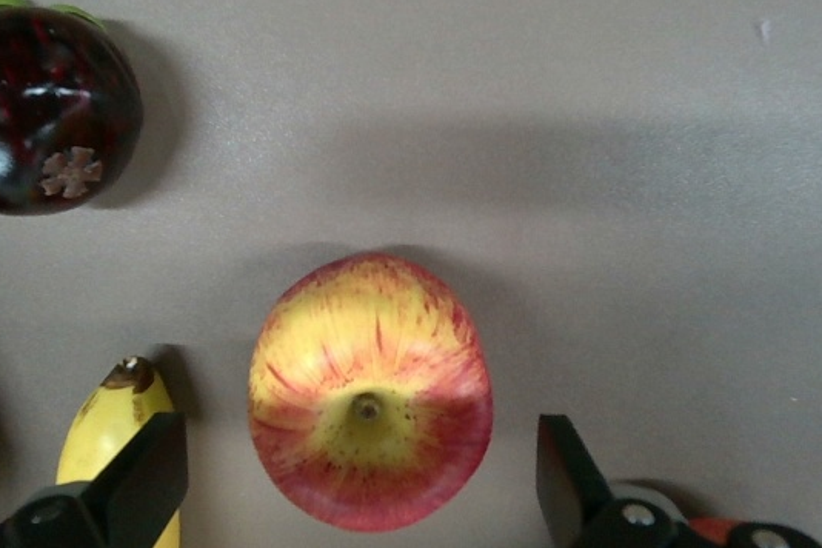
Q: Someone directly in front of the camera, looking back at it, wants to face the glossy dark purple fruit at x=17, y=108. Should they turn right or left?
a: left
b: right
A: b
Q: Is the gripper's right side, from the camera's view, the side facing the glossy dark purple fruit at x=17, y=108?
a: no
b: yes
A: a
